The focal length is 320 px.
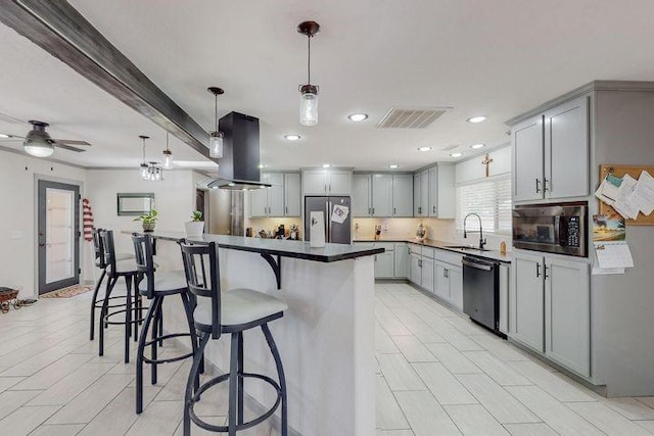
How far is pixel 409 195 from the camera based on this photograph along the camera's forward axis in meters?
6.71

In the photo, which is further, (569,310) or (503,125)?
(503,125)

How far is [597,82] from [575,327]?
193cm

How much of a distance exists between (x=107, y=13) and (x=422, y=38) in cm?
169

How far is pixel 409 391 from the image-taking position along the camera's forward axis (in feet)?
8.08

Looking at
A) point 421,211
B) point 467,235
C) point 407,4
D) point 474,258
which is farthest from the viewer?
point 421,211

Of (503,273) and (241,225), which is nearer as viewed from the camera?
(503,273)

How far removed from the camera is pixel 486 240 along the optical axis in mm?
4844

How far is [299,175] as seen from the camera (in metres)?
6.65

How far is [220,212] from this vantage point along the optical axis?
8.22m

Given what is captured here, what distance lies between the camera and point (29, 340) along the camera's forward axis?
3412mm

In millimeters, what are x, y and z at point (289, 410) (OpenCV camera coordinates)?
(-227, 1177, 1929)

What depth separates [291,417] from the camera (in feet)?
6.29

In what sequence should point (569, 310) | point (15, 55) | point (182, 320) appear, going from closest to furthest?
point (15, 55)
point (569, 310)
point (182, 320)

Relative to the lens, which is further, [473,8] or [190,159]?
[190,159]

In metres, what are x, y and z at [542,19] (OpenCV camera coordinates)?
(1.14, -1.05, 1.67)

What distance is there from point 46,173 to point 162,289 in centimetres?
484

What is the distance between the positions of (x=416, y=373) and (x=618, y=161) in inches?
92.1

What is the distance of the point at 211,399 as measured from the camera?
2314 millimetres

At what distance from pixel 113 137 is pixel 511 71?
4387mm

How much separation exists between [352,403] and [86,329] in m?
3.69

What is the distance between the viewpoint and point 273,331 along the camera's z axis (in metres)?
2.06

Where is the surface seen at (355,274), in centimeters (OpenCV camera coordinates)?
(14, 28, 160)
